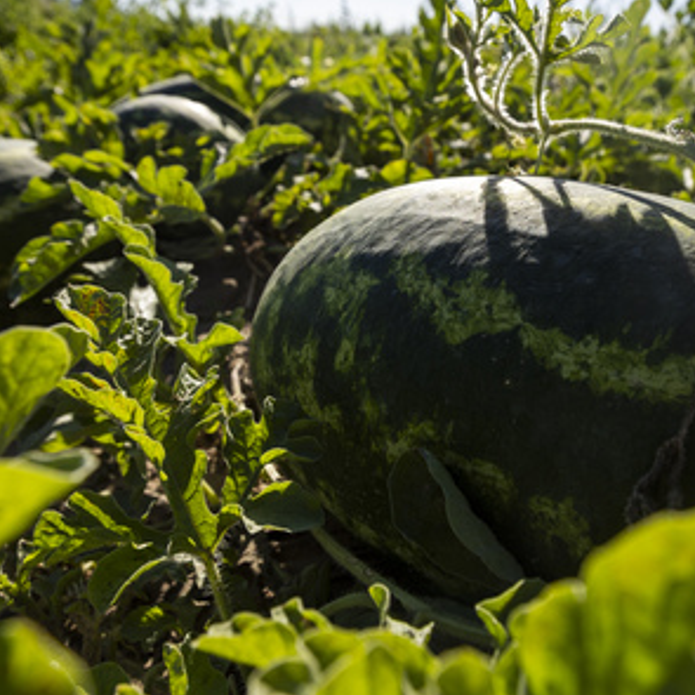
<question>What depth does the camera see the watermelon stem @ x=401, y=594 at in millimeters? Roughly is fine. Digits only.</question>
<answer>460</answer>
